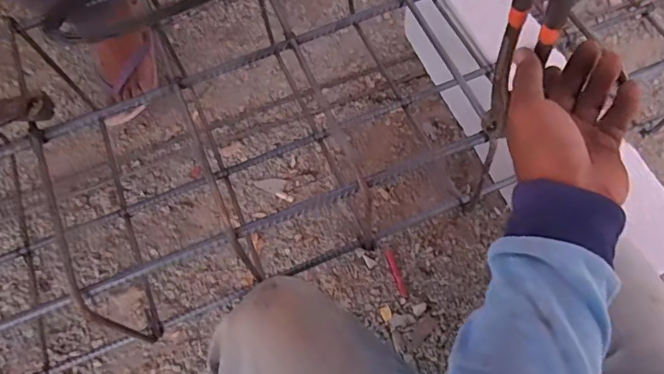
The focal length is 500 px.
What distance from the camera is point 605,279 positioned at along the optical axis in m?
0.303

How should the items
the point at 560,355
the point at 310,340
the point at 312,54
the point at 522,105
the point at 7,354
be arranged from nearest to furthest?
the point at 560,355, the point at 522,105, the point at 310,340, the point at 7,354, the point at 312,54

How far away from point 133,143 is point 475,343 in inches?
31.79

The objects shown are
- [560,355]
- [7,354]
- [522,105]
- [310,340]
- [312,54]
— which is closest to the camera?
[560,355]

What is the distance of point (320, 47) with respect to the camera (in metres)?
1.000

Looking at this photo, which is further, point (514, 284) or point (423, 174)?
point (423, 174)

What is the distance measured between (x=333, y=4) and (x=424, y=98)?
29.7cm

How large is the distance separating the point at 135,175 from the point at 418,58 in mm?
571

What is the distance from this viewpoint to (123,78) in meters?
0.907

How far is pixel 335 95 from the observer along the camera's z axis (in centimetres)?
95.4

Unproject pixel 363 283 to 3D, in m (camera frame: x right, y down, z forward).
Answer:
(0.050, 0.155, 0.811)

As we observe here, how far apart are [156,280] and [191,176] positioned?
0.195 m

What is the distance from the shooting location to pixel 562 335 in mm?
282

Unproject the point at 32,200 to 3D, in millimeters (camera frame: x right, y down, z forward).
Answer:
(-542, 25, 912)

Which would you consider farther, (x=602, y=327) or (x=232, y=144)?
(x=232, y=144)

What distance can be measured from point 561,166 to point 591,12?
0.842 m

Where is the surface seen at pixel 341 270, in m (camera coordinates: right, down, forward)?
(0.016, 0.135, 0.820)

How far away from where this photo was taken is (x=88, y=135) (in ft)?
3.155

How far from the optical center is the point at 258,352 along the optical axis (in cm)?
45.8

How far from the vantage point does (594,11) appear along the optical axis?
1003 millimetres

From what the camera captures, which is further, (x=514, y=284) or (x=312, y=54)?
(x=312, y=54)

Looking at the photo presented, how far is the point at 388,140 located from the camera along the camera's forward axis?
0.908m

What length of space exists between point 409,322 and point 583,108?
47.8cm
